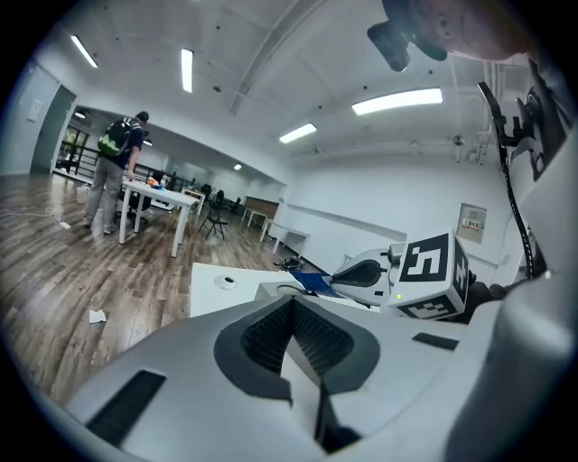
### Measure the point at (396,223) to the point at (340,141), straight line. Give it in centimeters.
They're about 239.5 cm apart.

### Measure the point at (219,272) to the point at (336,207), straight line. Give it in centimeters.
They're about 326.2 cm apart.

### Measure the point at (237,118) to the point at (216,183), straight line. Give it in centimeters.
They're about 271.3 cm apart.

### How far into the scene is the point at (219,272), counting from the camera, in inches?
Approximately 14.6 in.

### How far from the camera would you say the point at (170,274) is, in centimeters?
I'd estimate 110.9 cm.

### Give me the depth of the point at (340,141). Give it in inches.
It's 118.1 in away.

